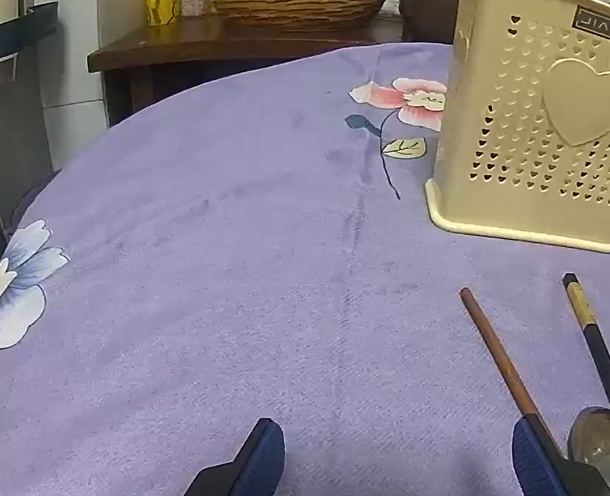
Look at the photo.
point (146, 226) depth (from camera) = 25.6 centimeters
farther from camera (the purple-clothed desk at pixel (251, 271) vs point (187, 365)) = the purple-clothed desk at pixel (251, 271)
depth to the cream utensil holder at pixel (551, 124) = 20.7 centimeters
